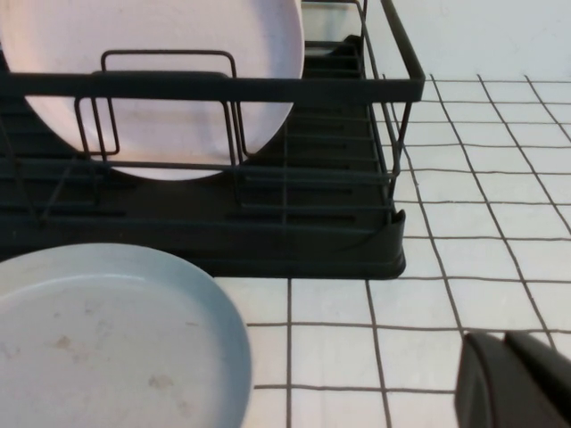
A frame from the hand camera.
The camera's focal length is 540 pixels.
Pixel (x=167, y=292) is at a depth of 280 mm.
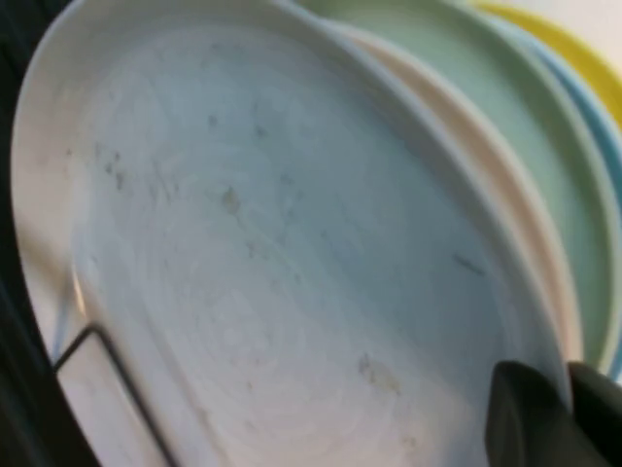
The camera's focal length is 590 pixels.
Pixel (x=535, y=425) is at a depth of 90 mm.
